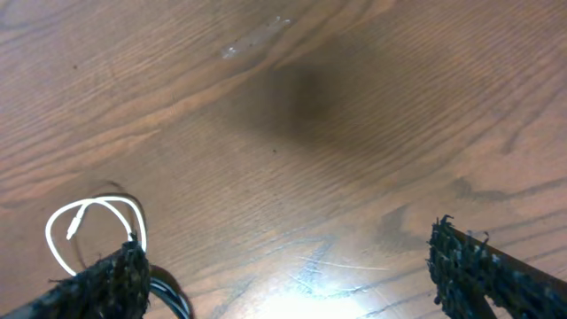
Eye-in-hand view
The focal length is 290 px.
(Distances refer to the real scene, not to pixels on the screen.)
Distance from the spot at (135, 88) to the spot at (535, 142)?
15.8 inches
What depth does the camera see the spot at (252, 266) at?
10.8 inches
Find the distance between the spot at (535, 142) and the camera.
9.9 inches
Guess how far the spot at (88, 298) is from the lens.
2.7 inches
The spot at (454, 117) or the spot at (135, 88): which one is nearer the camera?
the spot at (454, 117)
